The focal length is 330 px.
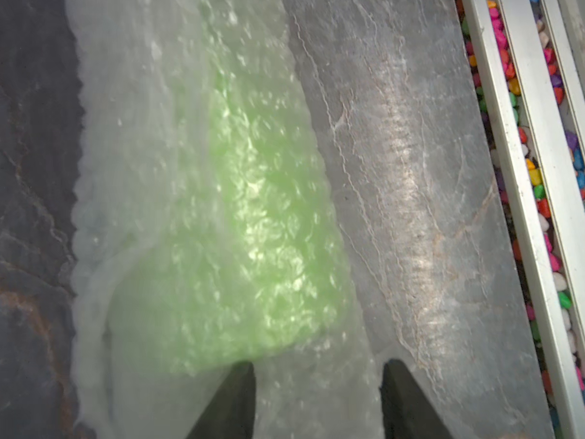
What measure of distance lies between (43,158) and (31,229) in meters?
0.036

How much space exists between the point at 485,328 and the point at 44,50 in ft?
0.934

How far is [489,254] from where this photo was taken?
178 millimetres

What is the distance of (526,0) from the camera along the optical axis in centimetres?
19.2

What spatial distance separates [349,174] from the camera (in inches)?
7.14

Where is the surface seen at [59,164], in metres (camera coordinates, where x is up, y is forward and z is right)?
(0.029, 0.183, -0.125)

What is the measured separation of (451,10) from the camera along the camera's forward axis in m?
0.188

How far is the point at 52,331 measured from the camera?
0.178 m

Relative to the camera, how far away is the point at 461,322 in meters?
0.176

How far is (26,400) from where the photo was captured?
17.6 centimetres

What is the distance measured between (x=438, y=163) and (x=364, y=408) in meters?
0.129

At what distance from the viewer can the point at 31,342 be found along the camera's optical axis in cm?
17.7

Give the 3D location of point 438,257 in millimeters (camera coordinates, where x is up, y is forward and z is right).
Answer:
(-19, 178, 81)

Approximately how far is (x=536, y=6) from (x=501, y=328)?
0.192 meters

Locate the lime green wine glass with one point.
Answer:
[237,235]
